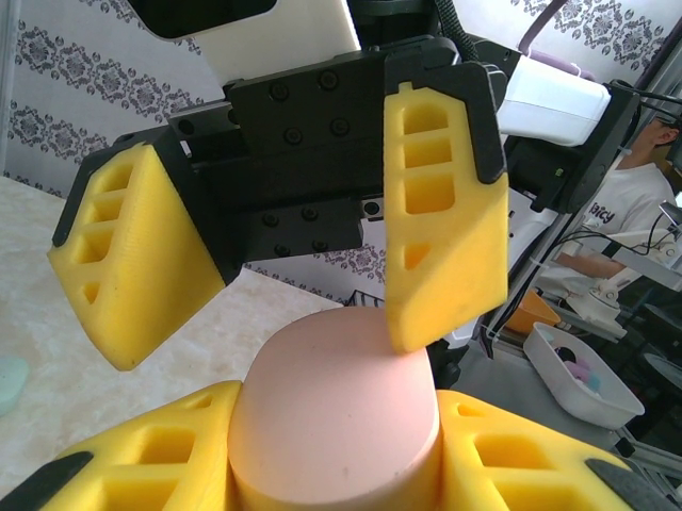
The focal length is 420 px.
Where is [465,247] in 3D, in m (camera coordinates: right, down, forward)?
(0.026, -0.002, 0.083)

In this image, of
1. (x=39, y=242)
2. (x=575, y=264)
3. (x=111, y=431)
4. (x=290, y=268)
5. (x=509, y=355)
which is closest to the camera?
(x=111, y=431)

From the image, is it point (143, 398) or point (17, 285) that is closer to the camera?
point (143, 398)

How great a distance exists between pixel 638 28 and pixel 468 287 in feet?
2.74

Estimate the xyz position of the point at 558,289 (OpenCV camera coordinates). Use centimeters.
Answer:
(76.5, 10.2, 141.6)

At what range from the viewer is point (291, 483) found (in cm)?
6.5

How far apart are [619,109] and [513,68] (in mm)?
179

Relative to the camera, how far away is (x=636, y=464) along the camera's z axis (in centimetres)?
71.6

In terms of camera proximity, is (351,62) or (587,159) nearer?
(351,62)

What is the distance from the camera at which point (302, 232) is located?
16.4cm

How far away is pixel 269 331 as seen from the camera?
63.6cm

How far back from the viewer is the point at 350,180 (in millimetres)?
150

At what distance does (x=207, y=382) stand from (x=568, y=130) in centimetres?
46.0

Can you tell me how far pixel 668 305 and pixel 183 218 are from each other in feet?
11.89

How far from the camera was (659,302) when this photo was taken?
2888 millimetres

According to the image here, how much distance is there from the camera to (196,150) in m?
0.16

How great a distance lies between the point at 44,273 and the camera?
0.54 m

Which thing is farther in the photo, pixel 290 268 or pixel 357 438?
pixel 290 268

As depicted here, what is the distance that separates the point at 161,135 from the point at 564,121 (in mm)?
336

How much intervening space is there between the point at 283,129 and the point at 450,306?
0.09 metres

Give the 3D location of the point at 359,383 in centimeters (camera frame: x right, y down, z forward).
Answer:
(0.5, 2.4, 7.9)

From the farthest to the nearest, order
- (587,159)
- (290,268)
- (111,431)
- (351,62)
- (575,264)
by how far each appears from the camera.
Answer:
(575,264)
(290,268)
(587,159)
(351,62)
(111,431)

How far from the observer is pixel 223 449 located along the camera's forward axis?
0.07 meters
